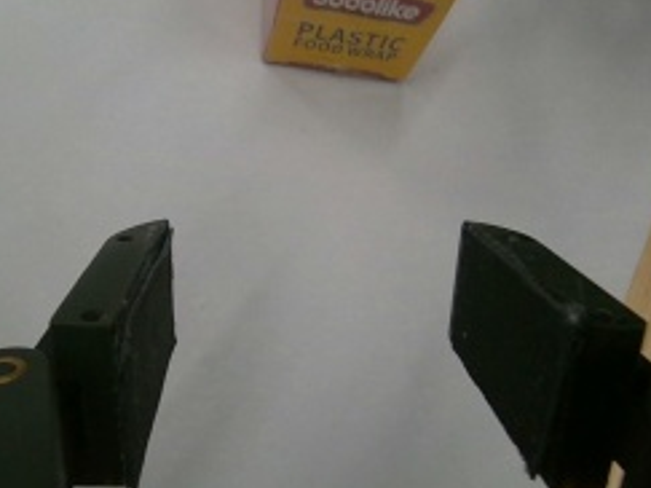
Input: Please tell me the depth of point (577, 36) as seen from the camera.
Output: 0.254m
Input: How far away does the box near (368, 4) sit from the point where this was shot?
Output: 0.183m
Input: How far from the camera would you say point (6, 398) is?
Output: 0.061m
Input: What depth does the camera see point (585, 315) at?
Output: 0.076m
Input: Along the viewing direction, how far away is point (170, 390)?
Output: 0.155m
Input: Depth to point (346, 384), please.
Output: 0.170m
Input: What's the depth to point (513, 113)?
Output: 0.227m
Input: Compute the depth of point (456, 483) in camera coordinates.
Output: 0.169m
